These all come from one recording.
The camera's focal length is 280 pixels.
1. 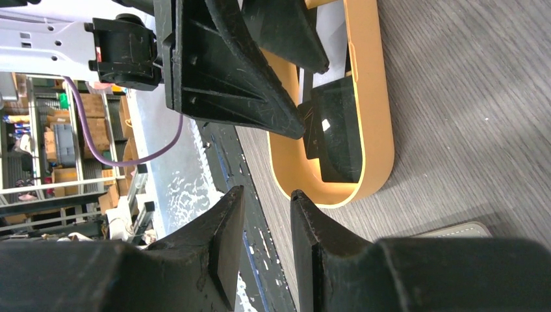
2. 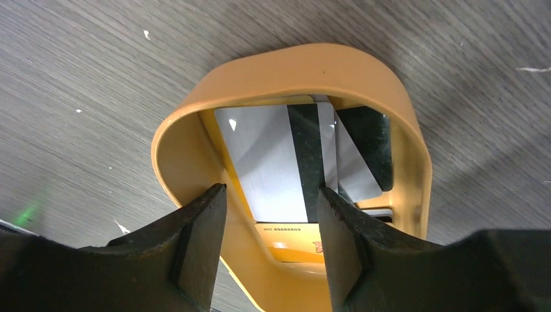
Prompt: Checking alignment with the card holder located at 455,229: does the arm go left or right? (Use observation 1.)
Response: right

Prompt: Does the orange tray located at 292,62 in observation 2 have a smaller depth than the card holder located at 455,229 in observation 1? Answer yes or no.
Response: Yes.

